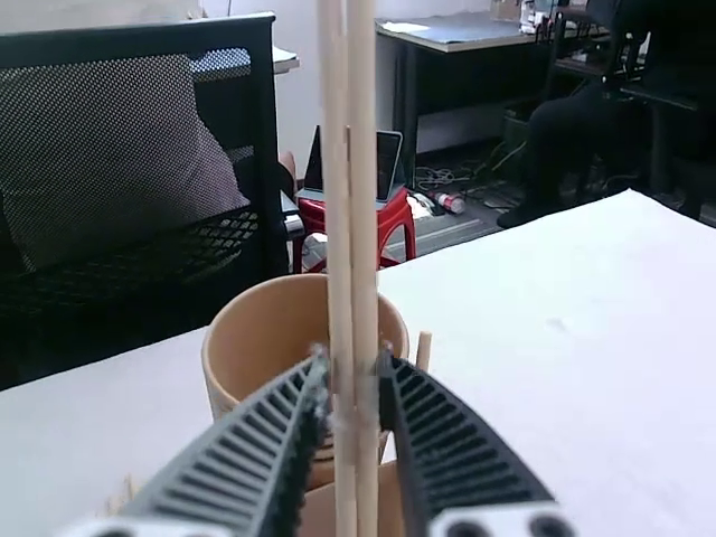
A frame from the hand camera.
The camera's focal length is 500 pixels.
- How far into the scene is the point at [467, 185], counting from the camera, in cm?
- 264.6 centimetres
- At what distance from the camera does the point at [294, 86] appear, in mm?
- 2309 millimetres
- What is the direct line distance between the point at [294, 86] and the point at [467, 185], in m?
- 1.002 metres
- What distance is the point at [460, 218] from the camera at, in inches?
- 92.4 inches
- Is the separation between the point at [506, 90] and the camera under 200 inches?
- Yes
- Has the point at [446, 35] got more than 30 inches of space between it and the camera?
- Yes
